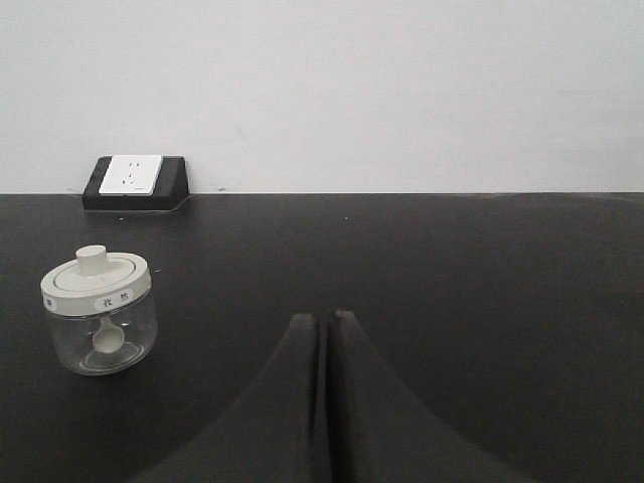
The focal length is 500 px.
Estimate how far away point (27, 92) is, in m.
0.838
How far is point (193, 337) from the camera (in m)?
0.470
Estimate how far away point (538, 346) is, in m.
0.449
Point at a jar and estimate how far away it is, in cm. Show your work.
Location: (99, 312)
Endpoints: (86, 247), (116, 371)
Apparent size = √((116 − 86)² + (371 − 247)²) = 128 px
Actual size ≈ 10.4 cm
Distance = focal length × actual size / apparent size = 500 × 10.4 / 128 = 40.6 cm
